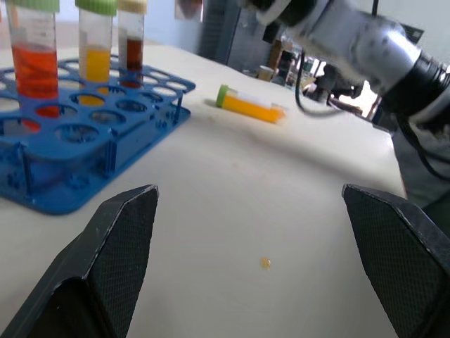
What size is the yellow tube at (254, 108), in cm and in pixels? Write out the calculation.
Physical span ≈ 10.5 cm
Edge pixels: (219, 95), (280, 118)
Apparent span = √((280 - 219)² + (118 - 95)²) = 65 px
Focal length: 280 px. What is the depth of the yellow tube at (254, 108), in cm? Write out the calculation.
Depth = focal length · physical span / apparent span = 280 · 10.5 / 65 = 45.2 cm
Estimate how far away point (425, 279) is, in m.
0.061
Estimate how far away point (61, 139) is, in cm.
18.4
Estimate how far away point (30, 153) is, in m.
0.158
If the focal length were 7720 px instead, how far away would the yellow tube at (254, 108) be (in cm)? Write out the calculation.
Depth = focal length · physical span / apparent span = 7720 · 10.5 / 65 = 1247.1 cm
